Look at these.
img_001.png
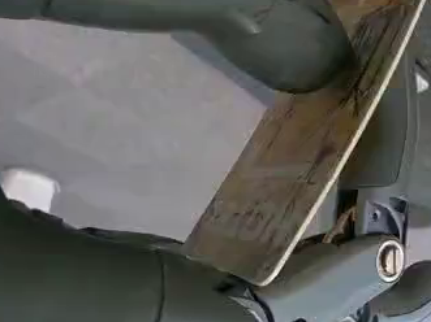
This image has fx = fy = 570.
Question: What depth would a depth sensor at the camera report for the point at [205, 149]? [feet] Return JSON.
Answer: {"result_ft": 7.4}

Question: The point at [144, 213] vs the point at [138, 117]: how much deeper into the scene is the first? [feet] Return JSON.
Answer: {"result_ft": 3.4}

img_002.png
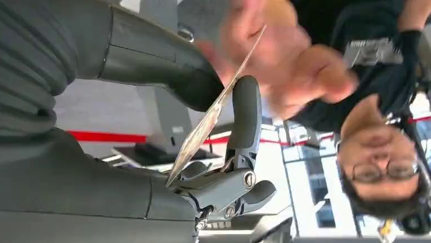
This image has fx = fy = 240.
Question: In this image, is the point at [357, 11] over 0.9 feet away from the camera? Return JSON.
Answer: {"result": true}

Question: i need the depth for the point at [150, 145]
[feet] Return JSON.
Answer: {"result_ft": 4.2}

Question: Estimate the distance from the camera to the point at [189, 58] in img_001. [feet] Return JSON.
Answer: {"result_ft": 5.6}

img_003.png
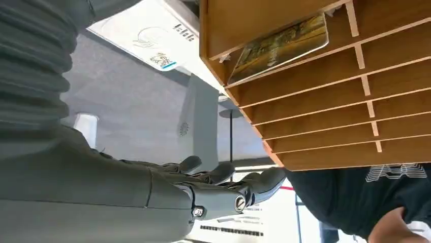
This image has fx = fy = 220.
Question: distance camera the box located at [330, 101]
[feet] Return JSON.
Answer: {"result_ft": 0.6}

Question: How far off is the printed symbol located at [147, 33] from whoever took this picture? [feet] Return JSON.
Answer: {"result_ft": 0.7}

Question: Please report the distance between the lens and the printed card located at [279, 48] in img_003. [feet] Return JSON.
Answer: {"result_ft": 0.4}

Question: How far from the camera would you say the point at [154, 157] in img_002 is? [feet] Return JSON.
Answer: {"result_ft": 3.7}

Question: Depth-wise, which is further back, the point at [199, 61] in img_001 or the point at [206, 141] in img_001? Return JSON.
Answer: {"result": "point at [206, 141] in img_001"}

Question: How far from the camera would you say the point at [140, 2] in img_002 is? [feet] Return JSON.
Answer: {"result_ft": 4.7}

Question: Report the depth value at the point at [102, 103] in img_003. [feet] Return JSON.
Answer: {"result_ft": 7.7}

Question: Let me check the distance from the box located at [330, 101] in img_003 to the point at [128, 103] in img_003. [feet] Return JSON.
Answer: {"result_ft": 7.9}

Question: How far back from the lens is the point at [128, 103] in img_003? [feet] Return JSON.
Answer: {"result_ft": 7.7}

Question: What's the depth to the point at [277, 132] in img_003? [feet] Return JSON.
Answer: {"result_ft": 0.7}

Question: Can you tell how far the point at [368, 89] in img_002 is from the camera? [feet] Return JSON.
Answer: {"result_ft": 2.3}

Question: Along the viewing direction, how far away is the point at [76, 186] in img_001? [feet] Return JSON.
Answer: {"result_ft": 9.7}

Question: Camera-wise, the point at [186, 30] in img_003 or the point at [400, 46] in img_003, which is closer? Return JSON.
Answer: {"result": "point at [400, 46] in img_003"}

